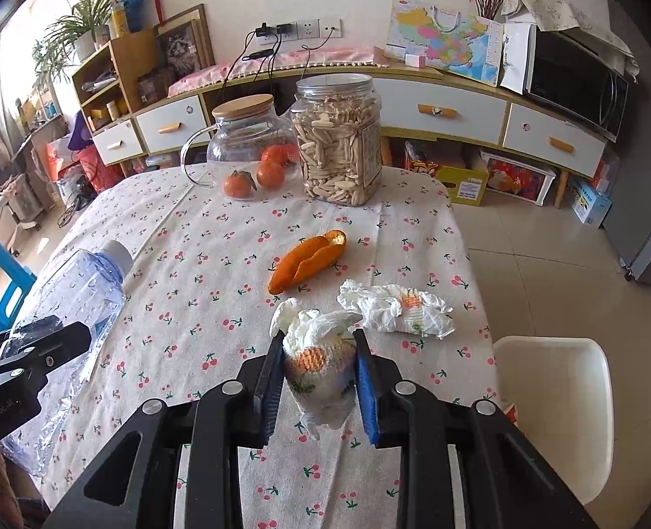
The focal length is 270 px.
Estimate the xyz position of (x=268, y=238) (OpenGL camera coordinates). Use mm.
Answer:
(-64, 29, -295)

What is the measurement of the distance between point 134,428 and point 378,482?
0.521 feet

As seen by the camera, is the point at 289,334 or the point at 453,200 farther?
the point at 453,200

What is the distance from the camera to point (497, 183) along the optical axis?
830 mm

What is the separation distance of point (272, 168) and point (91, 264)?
264 mm

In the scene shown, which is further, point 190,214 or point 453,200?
point 453,200

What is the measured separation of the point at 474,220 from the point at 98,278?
90.3 cm

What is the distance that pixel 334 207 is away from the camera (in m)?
0.323

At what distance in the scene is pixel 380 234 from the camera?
0.281 metres

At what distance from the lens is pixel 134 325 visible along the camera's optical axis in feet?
0.755

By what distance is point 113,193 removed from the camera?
1.478 ft

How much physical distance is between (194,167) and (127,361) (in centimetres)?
36.9

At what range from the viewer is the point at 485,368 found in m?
0.183

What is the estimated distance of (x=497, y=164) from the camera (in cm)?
77.8

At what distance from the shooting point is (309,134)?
26.9 centimetres

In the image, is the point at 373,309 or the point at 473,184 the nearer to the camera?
the point at 373,309

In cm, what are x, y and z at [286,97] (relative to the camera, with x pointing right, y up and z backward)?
(-13.7, 60.1, -82.4)

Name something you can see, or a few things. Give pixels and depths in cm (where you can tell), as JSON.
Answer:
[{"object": "white chair", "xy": [556, 406]}, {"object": "orange peel", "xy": [308, 260], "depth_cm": 23.9}, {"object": "crumpled white tissue", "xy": [317, 362], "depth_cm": 9.5}, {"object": "bottle", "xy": [86, 284]}]
